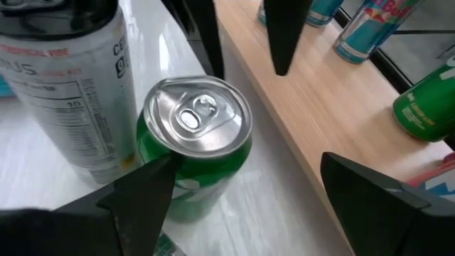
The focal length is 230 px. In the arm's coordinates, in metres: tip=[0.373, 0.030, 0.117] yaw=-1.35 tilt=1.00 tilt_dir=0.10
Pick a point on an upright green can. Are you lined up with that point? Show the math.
Upright green can: at (195, 142)
Going straight down, the gripper lands at: (213, 228)
Offset right in the picture ≈ -0.027 m
Offset up in the picture ≈ 0.008 m
Picture right, in the arm's axes = (cos(yaw), sin(yaw)) = (cos(-1.35), sin(-1.35)) = (0.219, -0.976)
Picture up, in the arm's axes = (-sin(yaw), cos(yaw)) = (0.976, 0.219)
Move = offset right · picture right + offset up · picture up = -0.027 · (0.219, -0.976) + 0.008 · (0.976, 0.219) = (0.002, 0.028) m
Goal = tip + move = (0.373, 0.030) + (0.002, 0.028) = (0.375, 0.058) m
Distance to move = √(0.002² + 0.028²) = 0.028 m
Lined up (within 0.02 m)? 0.028 ≥ 0.02, so no
